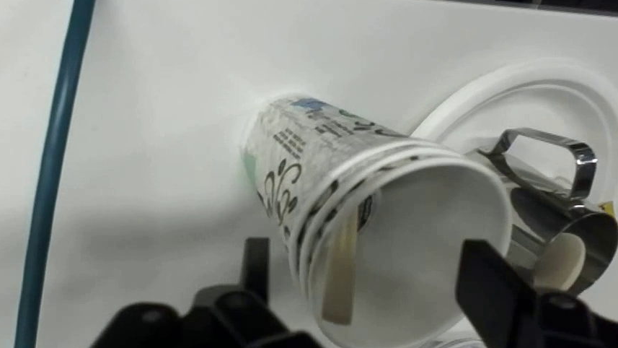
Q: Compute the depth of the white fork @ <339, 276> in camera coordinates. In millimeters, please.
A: Around 191 mm.
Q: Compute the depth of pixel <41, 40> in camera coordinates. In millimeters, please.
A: Around 237 mm.
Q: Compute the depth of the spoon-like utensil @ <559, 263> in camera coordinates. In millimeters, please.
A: Around 283 mm.
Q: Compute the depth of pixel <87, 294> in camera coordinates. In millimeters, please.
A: Around 299 mm.
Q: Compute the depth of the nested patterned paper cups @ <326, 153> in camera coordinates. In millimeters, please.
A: Around 217 mm.
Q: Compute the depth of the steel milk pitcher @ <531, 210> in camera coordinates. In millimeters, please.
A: Around 328 mm.
